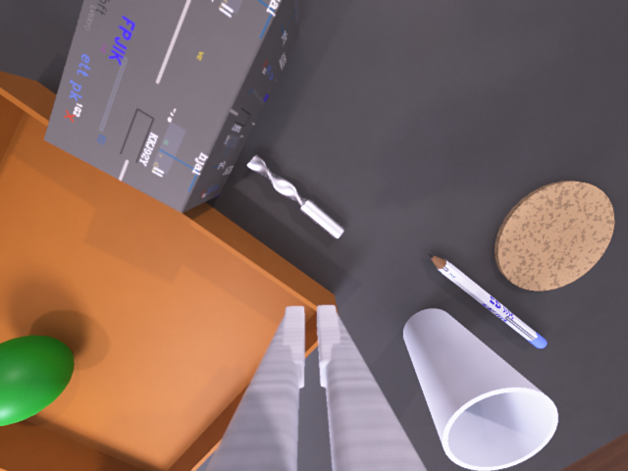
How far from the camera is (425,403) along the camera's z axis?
25.6cm

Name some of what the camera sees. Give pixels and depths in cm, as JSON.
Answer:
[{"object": "pencil", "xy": [488, 301], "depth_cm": 21.0}, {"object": "tray", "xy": [129, 306], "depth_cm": 20.6}, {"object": "ball", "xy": [31, 375], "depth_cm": 17.4}, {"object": "box", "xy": [170, 89], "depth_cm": 11.0}, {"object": "coaster", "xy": [554, 235], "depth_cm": 20.0}, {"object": "cup", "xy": [469, 380], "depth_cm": 14.6}]

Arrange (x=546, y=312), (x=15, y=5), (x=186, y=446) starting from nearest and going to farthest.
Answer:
(x=15, y=5) → (x=546, y=312) → (x=186, y=446)

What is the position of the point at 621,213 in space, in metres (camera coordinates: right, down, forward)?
(0.243, -0.017, 0.200)

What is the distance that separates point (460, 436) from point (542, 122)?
0.222m

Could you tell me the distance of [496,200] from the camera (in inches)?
7.61

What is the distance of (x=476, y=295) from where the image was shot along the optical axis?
0.207 meters

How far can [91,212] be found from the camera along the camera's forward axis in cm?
18.2

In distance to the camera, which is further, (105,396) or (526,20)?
(105,396)

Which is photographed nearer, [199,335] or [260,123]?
[260,123]

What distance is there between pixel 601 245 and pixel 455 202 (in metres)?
0.129

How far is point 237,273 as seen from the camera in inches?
7.90

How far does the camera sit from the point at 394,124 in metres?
0.174

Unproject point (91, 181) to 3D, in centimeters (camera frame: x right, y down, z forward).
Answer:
(-15.4, -3.8, 17.5)

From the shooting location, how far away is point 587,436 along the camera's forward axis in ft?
0.917

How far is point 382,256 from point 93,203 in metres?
0.217

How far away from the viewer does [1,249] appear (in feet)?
0.616

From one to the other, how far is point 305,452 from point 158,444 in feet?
0.493
